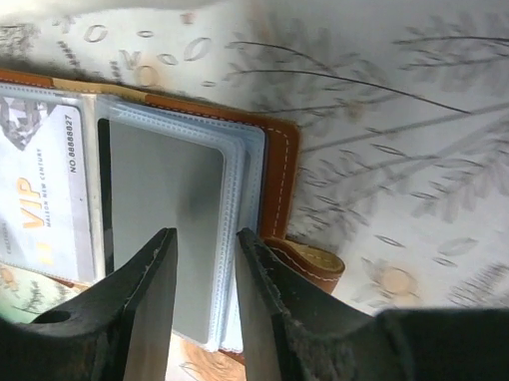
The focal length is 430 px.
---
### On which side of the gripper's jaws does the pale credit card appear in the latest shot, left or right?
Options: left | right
left

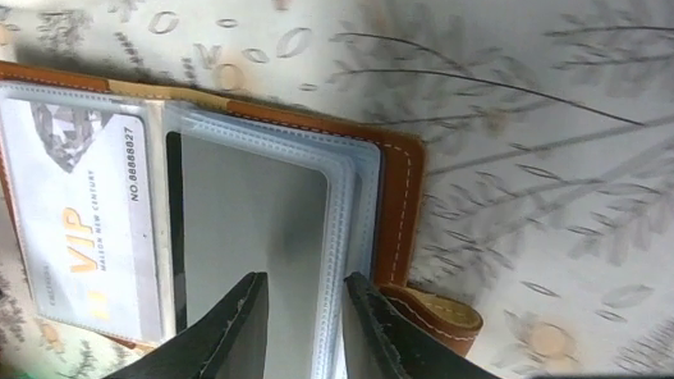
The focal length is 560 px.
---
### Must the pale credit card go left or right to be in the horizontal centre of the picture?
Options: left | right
right

